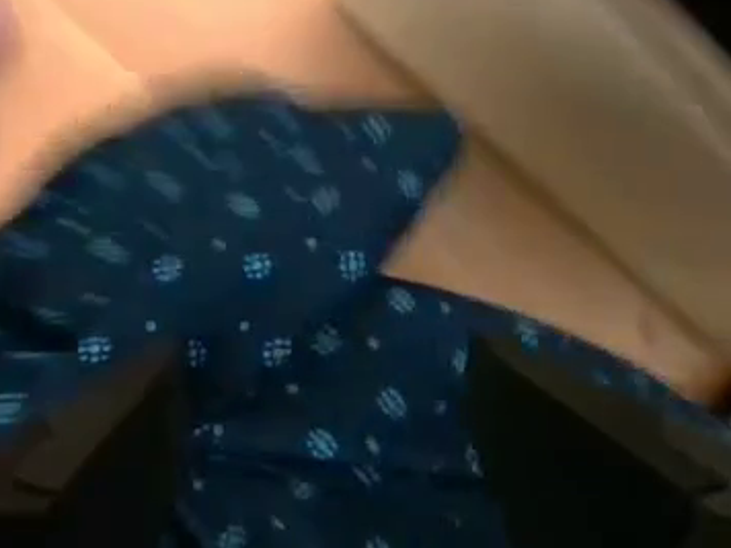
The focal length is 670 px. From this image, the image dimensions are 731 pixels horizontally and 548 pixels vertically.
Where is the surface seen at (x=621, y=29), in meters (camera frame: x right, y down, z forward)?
(0.058, -0.056, 0.159)

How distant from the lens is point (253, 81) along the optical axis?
0.319 metres

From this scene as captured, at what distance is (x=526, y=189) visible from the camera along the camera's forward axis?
349mm

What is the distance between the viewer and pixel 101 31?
0.994 ft

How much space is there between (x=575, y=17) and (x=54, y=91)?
9.69 inches

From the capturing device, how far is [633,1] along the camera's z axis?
0.147 meters

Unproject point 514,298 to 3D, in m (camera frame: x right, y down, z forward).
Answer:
(0.075, 0.012, 0.359)

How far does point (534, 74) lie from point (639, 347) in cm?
20.9

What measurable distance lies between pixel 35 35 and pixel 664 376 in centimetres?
36.5

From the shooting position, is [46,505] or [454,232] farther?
[454,232]

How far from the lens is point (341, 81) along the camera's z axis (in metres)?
0.326

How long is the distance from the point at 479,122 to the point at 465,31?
0.271 feet

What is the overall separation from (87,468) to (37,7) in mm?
308

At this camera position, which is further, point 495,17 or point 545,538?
point 495,17

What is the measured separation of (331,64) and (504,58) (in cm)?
12.6

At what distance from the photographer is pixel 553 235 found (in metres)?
0.356

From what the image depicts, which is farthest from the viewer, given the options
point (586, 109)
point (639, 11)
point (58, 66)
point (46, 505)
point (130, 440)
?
point (58, 66)

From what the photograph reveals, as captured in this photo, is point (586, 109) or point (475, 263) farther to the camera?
point (475, 263)

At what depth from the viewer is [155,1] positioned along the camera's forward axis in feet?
1.001

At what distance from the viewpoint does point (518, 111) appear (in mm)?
255

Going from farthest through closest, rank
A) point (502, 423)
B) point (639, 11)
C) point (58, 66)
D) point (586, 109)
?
point (58, 66) → point (586, 109) → point (639, 11) → point (502, 423)

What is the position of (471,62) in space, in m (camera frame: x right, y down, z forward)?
(0.037, -0.076, 0.244)

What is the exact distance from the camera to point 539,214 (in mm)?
354
